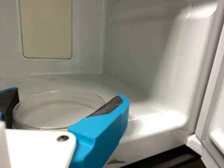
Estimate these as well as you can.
Identify whichever of point 140,106 and point 130,130 lies farther from the camera.
point 140,106
Which sits further from the lens, the beige panel at 47,28 or point 207,29?
the beige panel at 47,28
dist point 130,130 to the beige panel at 47,28?
11.1 inches
For this photo, is point 5,68 or point 176,136 closer to the camera?
point 176,136
Let me know the depth of point 74,78.
14.8 inches
Estimate the true distance between point 74,78 and point 207,29.
11.2 inches
What distance is point 77,61 from the camera at?
15.2 inches
